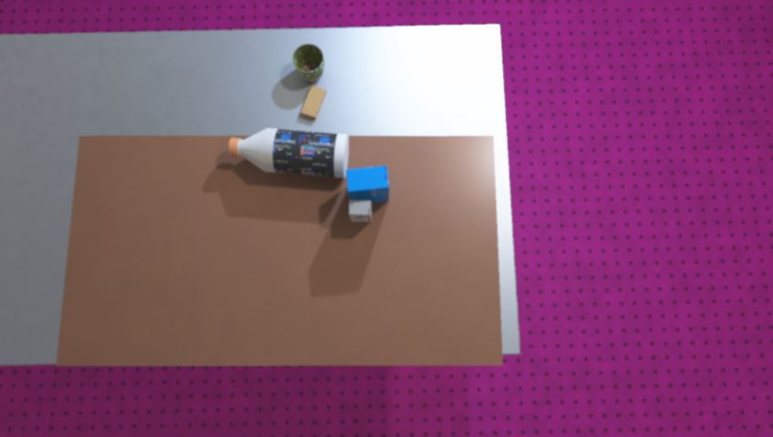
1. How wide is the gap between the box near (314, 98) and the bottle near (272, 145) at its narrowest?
approx. 4 centimetres
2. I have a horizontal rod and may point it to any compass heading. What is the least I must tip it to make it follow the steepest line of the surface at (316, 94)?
approx. 0°
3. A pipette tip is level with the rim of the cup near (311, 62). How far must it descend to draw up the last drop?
approx. 5 centimetres
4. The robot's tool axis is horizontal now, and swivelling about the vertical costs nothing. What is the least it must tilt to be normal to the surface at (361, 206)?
approx. 90°
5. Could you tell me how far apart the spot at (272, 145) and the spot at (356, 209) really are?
approx. 16 centimetres
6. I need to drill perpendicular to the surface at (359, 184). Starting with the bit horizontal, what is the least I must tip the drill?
approx. 90°
